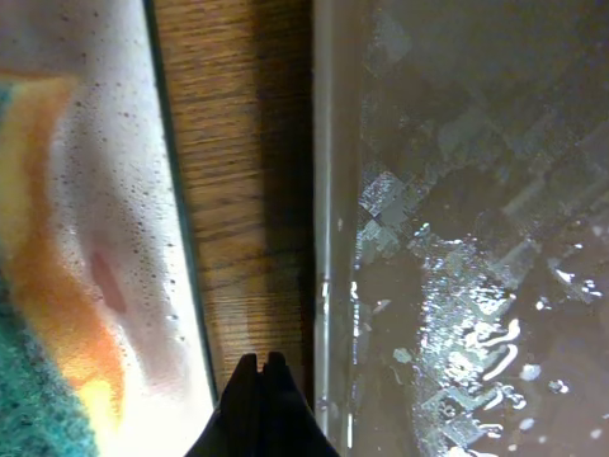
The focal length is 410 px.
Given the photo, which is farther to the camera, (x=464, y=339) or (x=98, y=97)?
(x=464, y=339)

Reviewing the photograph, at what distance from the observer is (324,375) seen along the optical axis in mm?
134

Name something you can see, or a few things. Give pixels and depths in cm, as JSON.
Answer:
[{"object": "smaller pinkish tray", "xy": [133, 191], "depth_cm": 10.5}]

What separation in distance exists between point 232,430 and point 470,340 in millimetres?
97

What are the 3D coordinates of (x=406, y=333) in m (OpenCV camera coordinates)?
(0.031, 0.033, 0.131)

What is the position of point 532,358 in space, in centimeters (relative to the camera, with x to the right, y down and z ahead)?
(7.3, 4.2, 13.9)

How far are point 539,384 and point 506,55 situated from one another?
106mm

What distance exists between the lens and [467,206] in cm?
11.8

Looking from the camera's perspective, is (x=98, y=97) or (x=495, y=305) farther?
(x=495, y=305)

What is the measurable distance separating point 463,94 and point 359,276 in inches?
2.18

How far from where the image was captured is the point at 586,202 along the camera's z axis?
121 mm

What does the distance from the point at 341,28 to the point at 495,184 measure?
2.30 inches

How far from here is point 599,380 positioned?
0.14 meters

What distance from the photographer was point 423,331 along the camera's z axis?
132mm

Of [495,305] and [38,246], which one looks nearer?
[38,246]

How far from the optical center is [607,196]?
121 mm

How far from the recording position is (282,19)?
9.6cm

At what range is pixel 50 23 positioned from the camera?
0.09m
